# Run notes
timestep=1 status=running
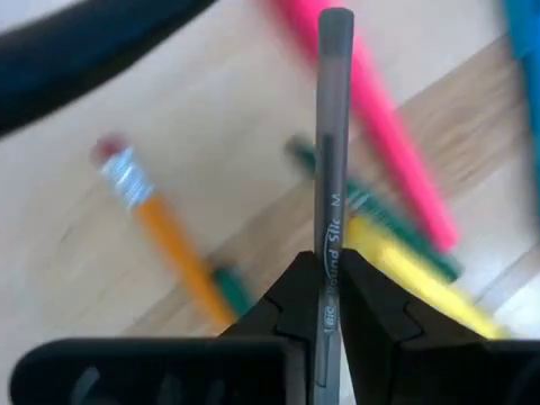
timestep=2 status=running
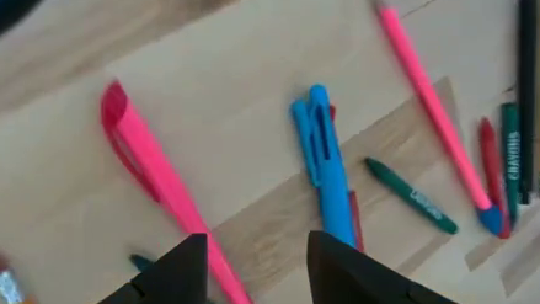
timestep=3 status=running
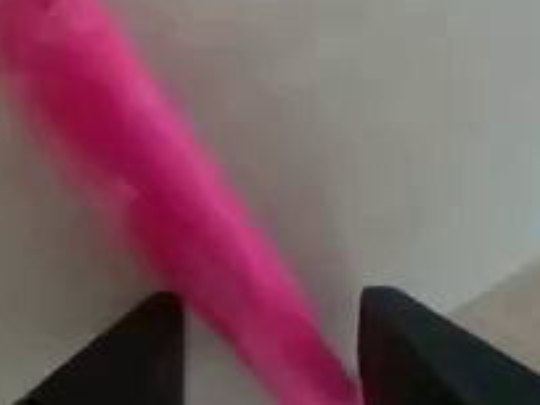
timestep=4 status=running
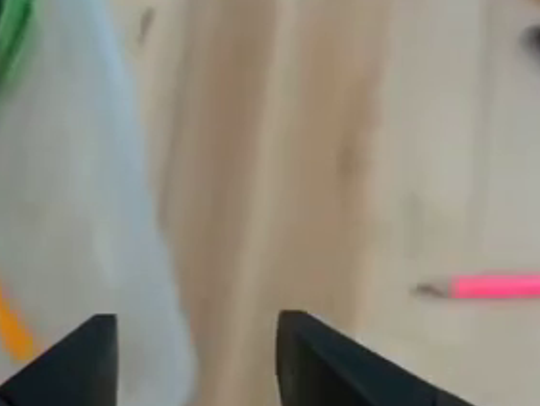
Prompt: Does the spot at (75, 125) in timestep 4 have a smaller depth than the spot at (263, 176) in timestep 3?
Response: No.

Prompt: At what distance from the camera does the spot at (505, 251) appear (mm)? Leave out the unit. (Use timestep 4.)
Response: 262

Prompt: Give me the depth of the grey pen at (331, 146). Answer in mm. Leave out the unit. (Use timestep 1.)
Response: 92

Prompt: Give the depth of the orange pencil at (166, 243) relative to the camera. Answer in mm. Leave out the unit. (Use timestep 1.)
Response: 119

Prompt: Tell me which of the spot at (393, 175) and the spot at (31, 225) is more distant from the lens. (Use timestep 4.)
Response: spot at (393, 175)

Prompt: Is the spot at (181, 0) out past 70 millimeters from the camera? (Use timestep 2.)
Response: Yes.

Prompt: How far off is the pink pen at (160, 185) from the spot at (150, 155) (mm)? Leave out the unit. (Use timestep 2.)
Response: 14

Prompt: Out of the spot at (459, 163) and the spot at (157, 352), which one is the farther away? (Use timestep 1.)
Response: spot at (459, 163)

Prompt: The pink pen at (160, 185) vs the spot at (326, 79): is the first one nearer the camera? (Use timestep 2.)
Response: Yes.

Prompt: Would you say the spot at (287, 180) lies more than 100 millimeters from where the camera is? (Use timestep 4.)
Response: Yes.

